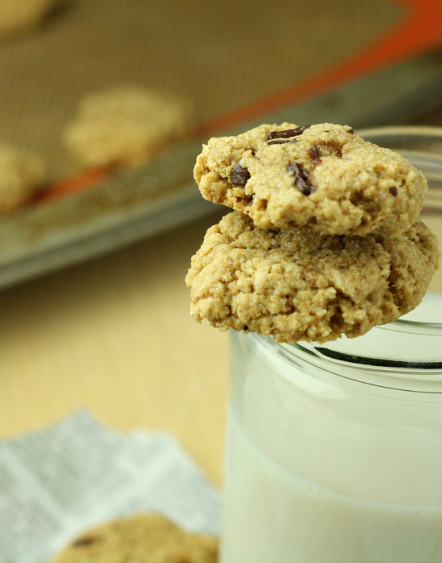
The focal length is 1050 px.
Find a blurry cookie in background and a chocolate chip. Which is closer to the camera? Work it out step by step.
Blurry cookie in background: pixel (125, 126), depth: about 48.5 cm
Chocolate chip: pixel (287, 133), depth: about 19.8 cm
Compare the depths: 19.8 < 48.5
Answer: chocolate chip
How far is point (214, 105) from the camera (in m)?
0.535
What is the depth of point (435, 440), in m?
0.218
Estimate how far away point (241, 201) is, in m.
0.188
